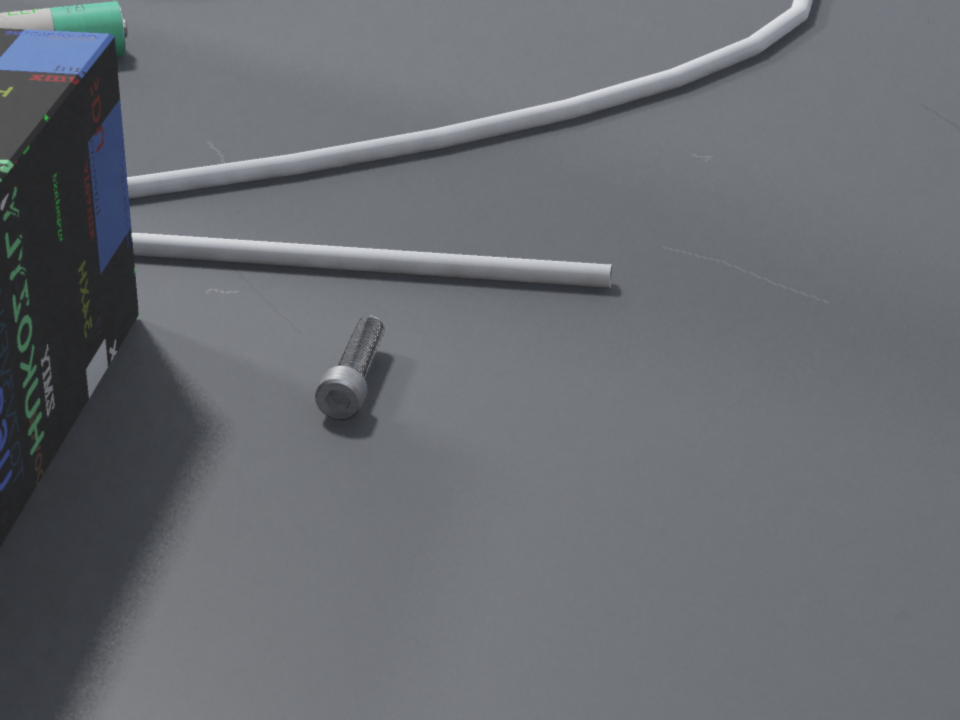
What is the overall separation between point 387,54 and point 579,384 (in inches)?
7.15

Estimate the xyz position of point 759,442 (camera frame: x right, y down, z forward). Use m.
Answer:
(0.053, 0.016, 0.450)

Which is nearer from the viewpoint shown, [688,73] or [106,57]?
[106,57]

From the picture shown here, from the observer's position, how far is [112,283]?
0.47 meters

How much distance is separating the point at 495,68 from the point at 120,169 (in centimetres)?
16.4

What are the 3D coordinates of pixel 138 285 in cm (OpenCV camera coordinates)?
(-7.4, -1.6, 50.8)

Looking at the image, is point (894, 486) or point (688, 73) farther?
point (688, 73)

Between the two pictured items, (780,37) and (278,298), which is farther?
(780,37)

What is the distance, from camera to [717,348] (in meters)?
0.48

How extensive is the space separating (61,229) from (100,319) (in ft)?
0.11

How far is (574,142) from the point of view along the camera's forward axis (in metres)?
0.57

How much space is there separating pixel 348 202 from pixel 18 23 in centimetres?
12.1

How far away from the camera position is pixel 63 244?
0.44 meters

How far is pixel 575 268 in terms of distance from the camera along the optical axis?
19.83 inches

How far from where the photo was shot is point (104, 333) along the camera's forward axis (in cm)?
47.1

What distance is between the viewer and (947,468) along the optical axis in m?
0.44

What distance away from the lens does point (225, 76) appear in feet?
2.00
